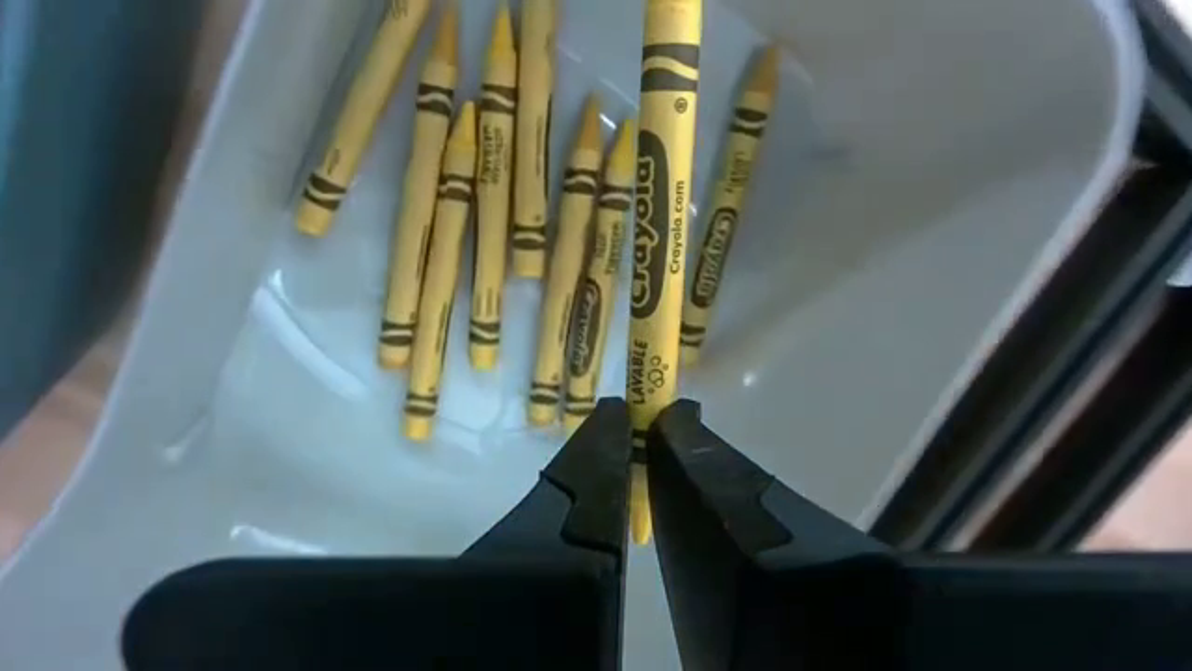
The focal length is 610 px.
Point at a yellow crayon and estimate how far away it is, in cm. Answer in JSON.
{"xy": [457, 183], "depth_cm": 15.4}
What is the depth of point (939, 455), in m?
0.217
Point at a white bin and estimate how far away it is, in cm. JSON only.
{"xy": [950, 136], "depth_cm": 12.2}
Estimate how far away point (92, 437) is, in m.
0.162
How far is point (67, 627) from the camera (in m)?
0.172
